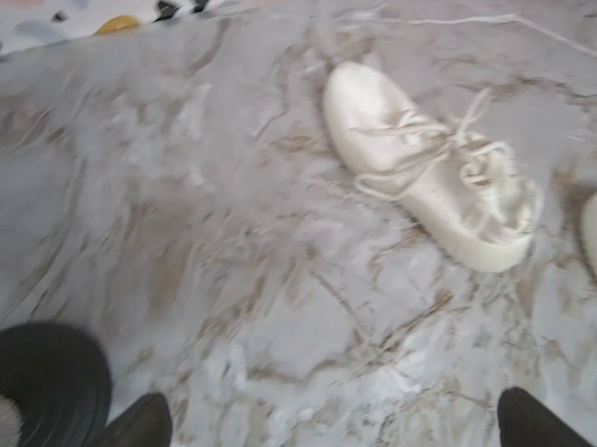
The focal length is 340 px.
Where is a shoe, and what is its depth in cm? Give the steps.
Location: (431, 166)
Endpoints: (331, 74), (536, 221)
Span in pixels = √((536 - 331)² + (221 - 74)²) = 252 px
Real span ≈ 22.2 cm
Distance = focal length · real span / span in pixels = 340 · 22.2 / 252 = 30.0 cm
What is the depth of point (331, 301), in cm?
28.7
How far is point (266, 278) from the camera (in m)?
0.289
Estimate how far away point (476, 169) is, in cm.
27.4
